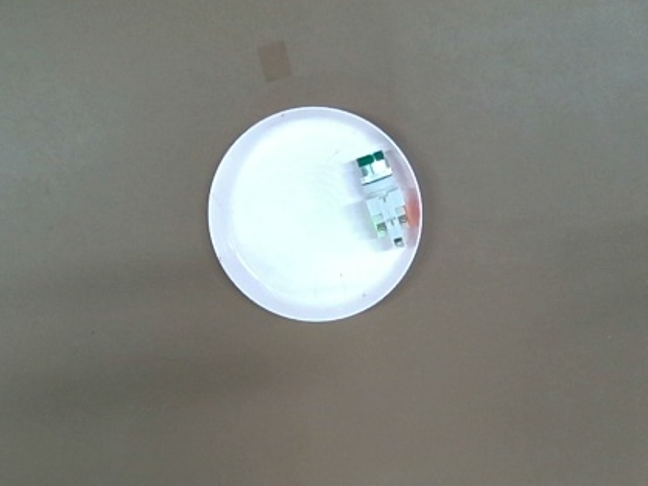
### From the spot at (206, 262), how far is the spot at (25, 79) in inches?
9 inches

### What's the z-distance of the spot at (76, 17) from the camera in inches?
20 inches

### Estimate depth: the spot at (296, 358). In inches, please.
22 inches

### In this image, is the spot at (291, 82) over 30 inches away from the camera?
no

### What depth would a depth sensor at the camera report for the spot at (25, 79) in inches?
21 inches

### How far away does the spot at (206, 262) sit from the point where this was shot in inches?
21 inches

